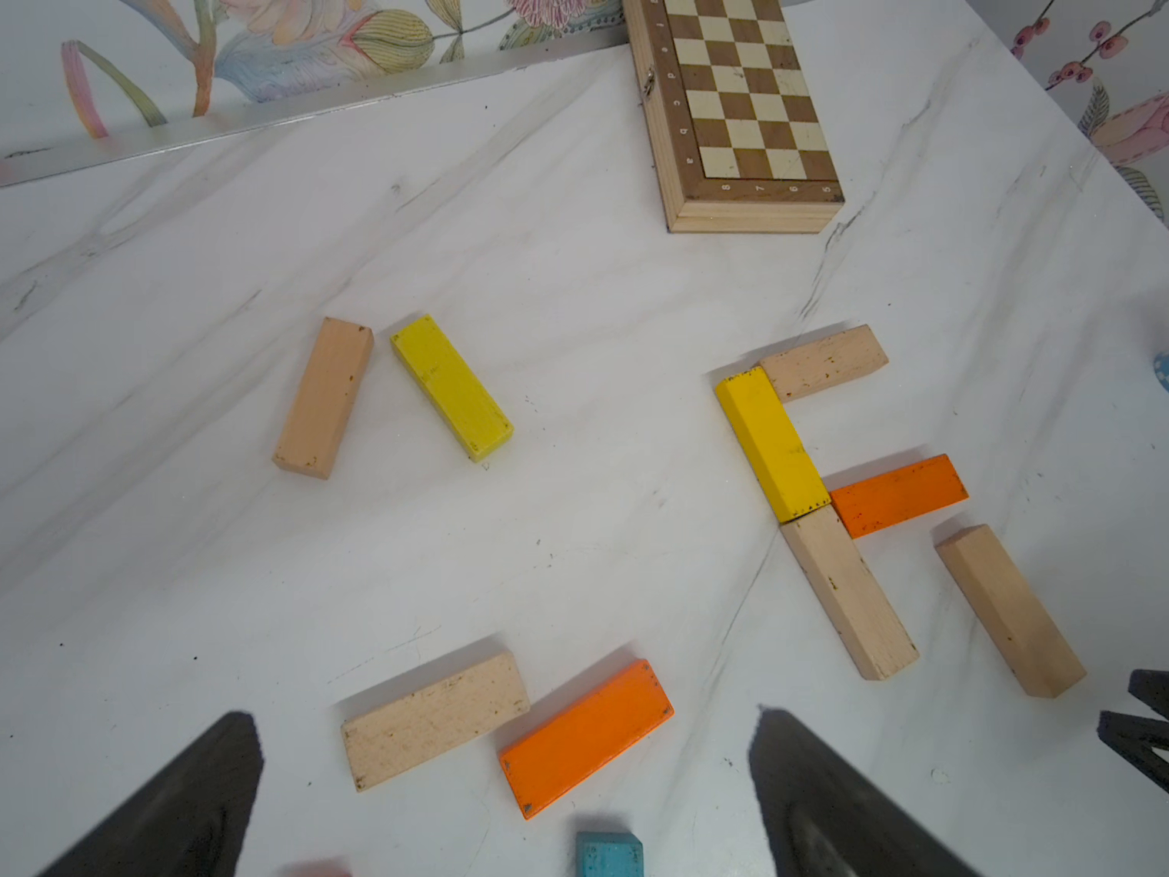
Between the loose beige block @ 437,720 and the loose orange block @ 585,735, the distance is 2.9 in.
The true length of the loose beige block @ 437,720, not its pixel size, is 3.5 in.
